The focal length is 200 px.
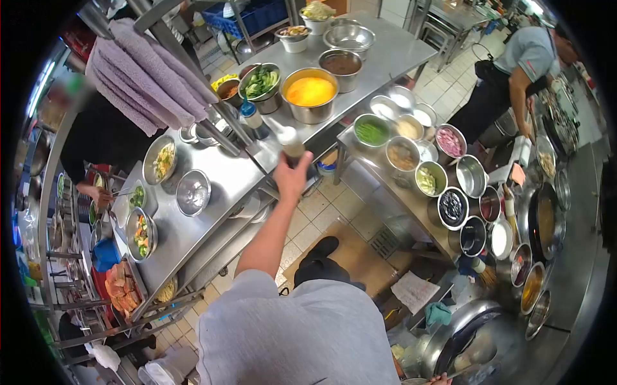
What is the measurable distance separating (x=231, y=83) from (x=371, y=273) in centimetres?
149.9

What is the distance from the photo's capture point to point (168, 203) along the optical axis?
2.250 feet

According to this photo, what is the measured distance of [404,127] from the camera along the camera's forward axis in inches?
27.84

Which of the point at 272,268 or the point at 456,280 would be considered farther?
the point at 456,280

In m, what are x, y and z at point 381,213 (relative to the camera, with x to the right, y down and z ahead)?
(0.444, 0.071, 1.266)

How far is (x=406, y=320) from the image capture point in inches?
25.58

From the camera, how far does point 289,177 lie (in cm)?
50.2

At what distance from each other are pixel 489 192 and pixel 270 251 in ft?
3.146

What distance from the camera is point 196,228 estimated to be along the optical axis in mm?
654

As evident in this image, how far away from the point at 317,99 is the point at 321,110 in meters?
0.059

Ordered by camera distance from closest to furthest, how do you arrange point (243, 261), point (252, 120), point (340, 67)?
point (243, 261), point (252, 120), point (340, 67)

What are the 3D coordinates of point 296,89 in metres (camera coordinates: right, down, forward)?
(-0.069, -0.422, 0.641)

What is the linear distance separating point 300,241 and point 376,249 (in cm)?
58.2

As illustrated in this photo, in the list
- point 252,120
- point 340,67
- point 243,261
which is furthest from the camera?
point 340,67

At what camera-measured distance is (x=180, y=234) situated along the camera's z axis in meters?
0.660

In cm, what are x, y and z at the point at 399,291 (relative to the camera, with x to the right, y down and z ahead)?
(45.1, 46.9, 90.2)

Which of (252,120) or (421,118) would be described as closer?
(252,120)

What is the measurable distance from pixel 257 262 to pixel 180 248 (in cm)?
48.6

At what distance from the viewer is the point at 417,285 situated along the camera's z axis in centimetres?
79.9

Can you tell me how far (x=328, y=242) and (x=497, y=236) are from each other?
3.665ft

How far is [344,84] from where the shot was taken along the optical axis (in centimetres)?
66.8

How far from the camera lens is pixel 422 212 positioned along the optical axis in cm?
70.5

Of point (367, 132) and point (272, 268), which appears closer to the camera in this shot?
point (272, 268)
